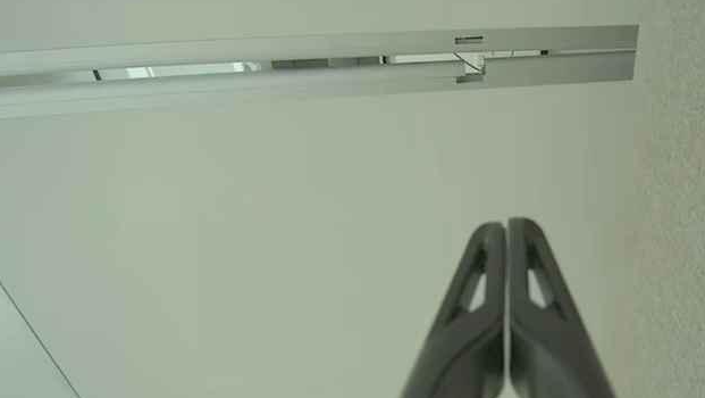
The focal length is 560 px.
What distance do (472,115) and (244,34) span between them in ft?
1.006

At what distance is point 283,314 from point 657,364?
74.0 cm

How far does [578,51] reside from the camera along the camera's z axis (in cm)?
68.1

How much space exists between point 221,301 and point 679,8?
0.865m

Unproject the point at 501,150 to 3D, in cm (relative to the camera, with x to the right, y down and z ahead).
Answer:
(20.8, -6.8, 77.3)

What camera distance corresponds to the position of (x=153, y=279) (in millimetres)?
991

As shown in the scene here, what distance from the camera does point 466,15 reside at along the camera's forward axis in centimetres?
68.2

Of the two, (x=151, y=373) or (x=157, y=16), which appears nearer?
(x=157, y=16)

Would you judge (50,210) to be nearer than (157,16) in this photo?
No

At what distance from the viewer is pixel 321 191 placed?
0.859 meters

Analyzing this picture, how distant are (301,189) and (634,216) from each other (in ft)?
1.829

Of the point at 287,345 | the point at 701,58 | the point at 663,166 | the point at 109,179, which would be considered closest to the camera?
the point at 701,58

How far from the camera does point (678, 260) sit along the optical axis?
0.953ft

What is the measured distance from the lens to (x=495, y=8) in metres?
0.671

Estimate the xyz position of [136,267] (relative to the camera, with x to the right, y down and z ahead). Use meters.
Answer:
(-0.328, 0.108, 0.981)

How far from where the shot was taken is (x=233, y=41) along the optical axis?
2.485ft

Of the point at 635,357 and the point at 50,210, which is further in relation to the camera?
the point at 50,210

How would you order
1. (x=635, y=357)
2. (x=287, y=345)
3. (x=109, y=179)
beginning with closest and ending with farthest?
(x=635, y=357) → (x=109, y=179) → (x=287, y=345)

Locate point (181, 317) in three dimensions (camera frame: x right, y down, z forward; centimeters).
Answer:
(-27.7, 19.9, 103.2)

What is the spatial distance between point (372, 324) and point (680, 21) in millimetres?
796

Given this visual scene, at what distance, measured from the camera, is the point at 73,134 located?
865mm

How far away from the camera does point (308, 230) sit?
35.42 inches

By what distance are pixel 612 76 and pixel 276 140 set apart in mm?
467
